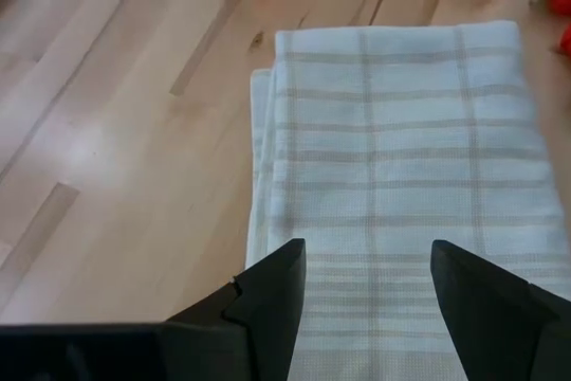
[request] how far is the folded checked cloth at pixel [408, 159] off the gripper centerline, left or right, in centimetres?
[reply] 3.2 centimetres to the right, more or less.
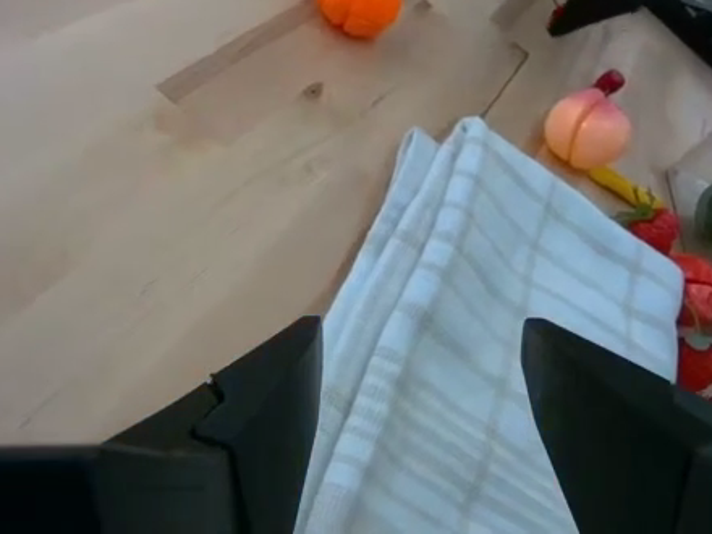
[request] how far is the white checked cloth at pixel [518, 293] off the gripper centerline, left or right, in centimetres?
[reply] 5.7 centimetres to the right, more or less.
